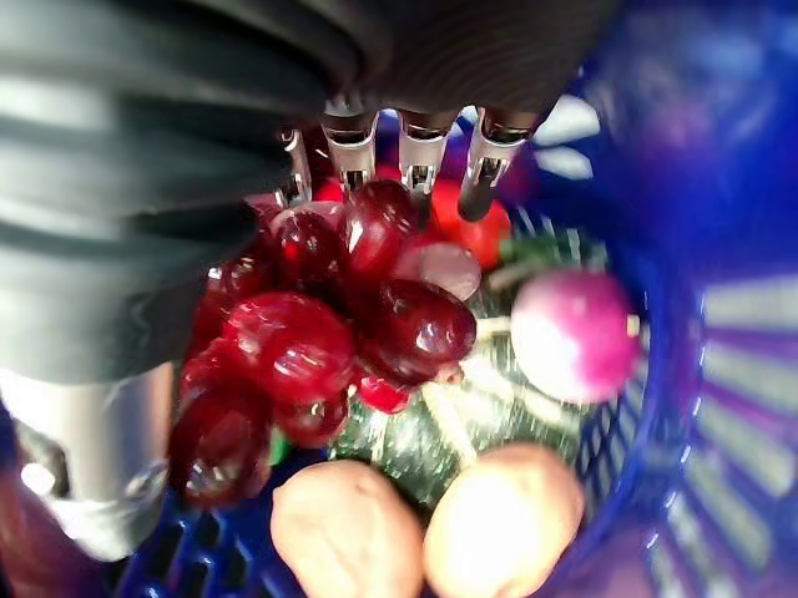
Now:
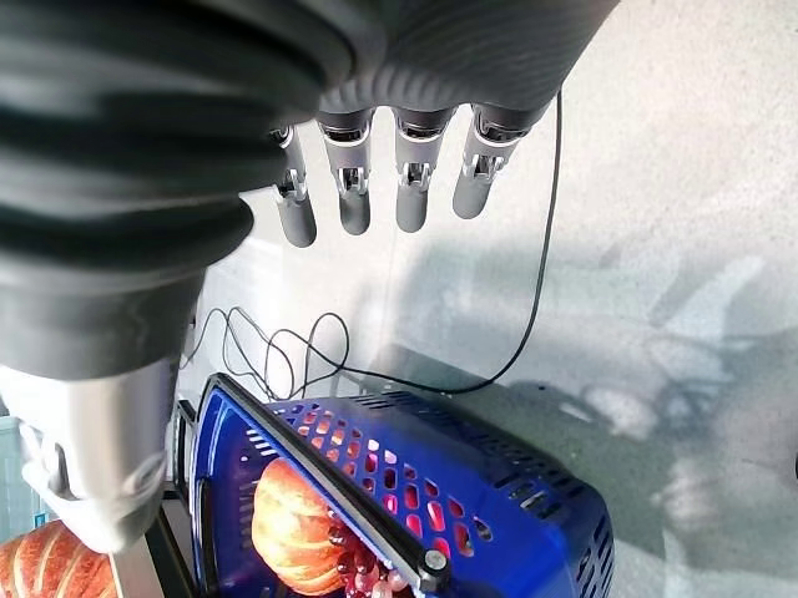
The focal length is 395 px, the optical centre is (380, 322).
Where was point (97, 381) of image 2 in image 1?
on the gripper
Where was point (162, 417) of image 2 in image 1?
on the gripper
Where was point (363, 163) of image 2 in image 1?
moved
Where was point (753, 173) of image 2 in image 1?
out of view
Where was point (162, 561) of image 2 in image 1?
out of view
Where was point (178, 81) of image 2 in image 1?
on the gripper
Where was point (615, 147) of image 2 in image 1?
out of view
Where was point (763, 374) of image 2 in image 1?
out of view
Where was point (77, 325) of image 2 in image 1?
on the gripper
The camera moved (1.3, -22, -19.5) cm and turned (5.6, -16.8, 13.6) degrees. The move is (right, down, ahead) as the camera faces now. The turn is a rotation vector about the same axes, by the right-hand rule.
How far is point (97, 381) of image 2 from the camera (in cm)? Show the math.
In image 1: it moves with the camera, so can't triangulate
Depth by eye ≈ 5.7 cm
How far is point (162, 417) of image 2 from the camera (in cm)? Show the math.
In image 1: it moves with the camera, so can't triangulate
Depth by eye ≈ 7.0 cm
